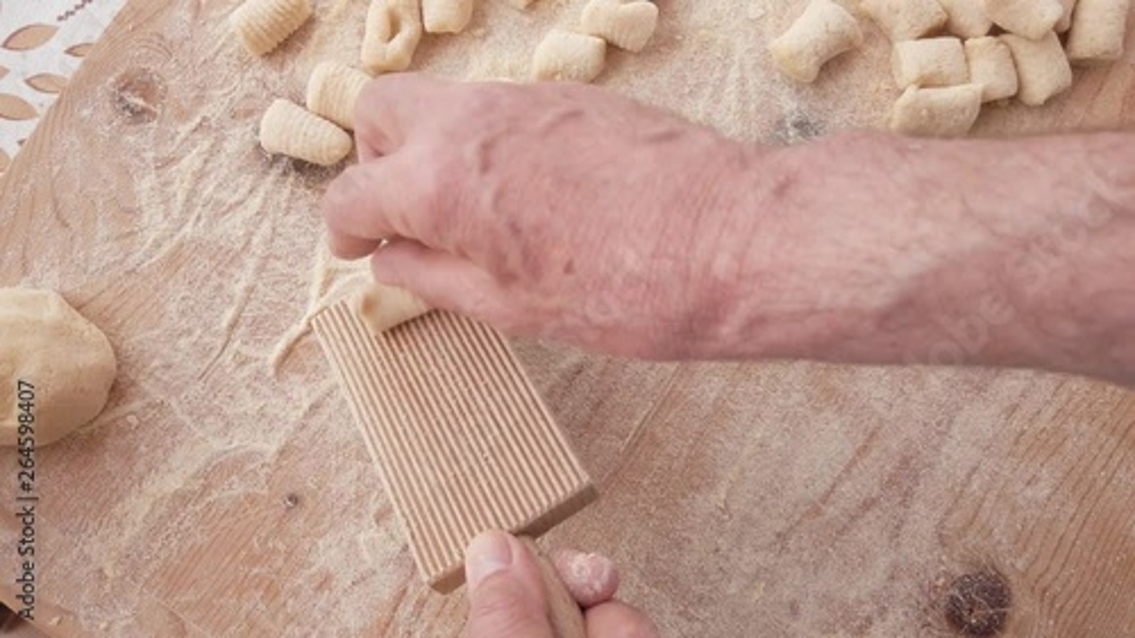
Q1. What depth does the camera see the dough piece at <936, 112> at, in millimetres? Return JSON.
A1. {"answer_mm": 497}

